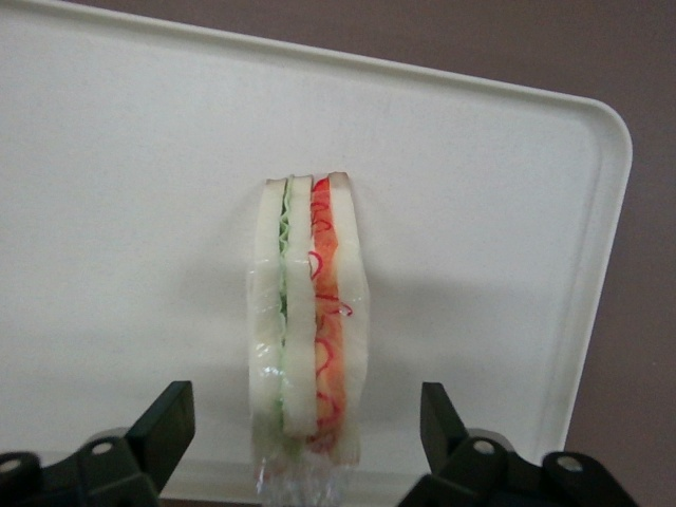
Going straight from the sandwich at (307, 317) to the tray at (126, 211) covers 12.9cm.
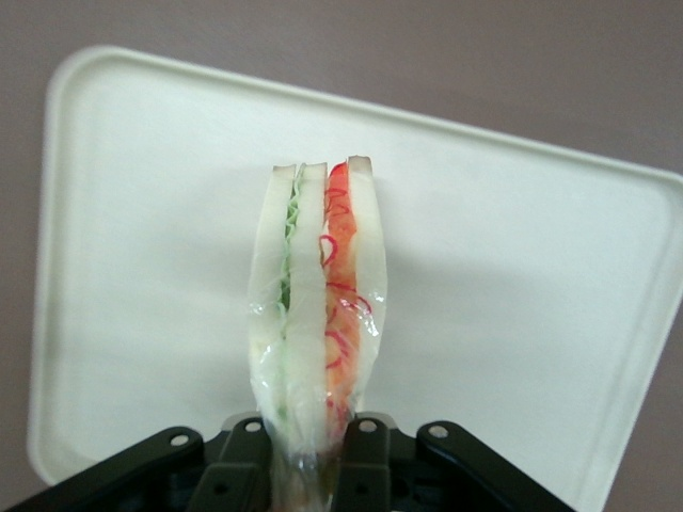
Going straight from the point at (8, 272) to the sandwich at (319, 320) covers 22.0cm.
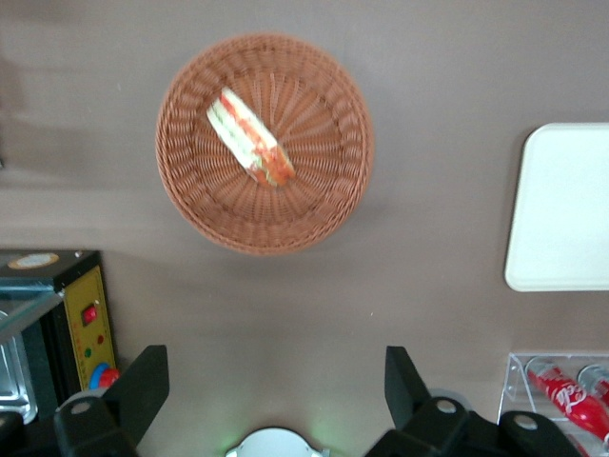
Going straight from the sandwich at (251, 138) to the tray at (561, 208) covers 49.2cm.
